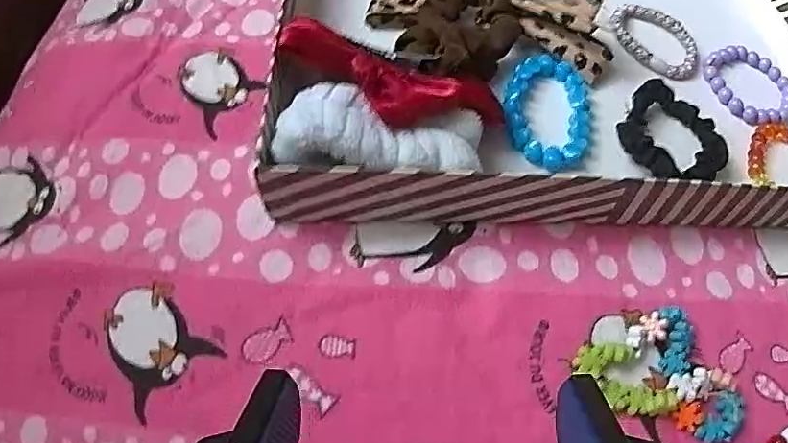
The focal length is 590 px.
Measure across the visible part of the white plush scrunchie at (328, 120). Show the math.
True size ~ 8.4 cm
Edge pixels: (276, 120), (481, 134)
Size in pixels = sqrt((481 - 276)**2 + (134 - 120)**2) = 205 px
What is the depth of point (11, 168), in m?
0.242
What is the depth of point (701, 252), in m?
0.254
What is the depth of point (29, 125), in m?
0.256
